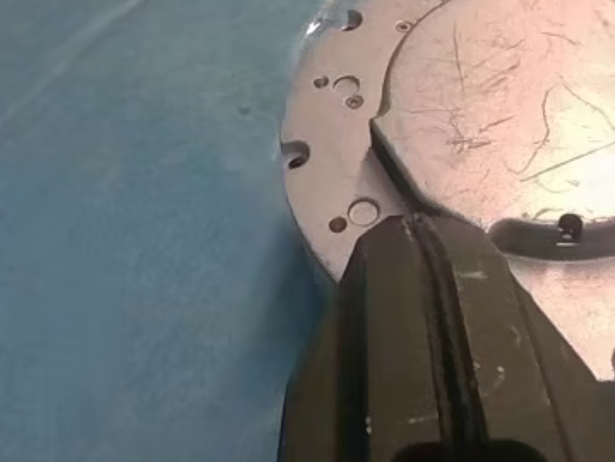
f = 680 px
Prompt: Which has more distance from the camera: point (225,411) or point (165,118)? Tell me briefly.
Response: In this photo, of point (165,118) and point (225,411), the more distant one is point (165,118).

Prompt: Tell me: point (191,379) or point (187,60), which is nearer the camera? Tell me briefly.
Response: In the depth comparison of point (191,379) and point (187,60), the closer one is point (191,379).

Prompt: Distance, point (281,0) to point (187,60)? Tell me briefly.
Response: The direct distance between point (281,0) and point (187,60) works out to 43 millimetres.

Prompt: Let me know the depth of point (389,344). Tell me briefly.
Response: The camera sees point (389,344) at a depth of 68 millimetres.

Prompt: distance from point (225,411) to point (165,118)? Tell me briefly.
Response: The direct distance between point (225,411) and point (165,118) works out to 86 millimetres.

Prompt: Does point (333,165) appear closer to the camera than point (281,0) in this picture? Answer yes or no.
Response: Yes

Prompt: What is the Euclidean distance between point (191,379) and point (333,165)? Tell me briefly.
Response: A straight line from point (191,379) to point (333,165) would be 49 millimetres long.

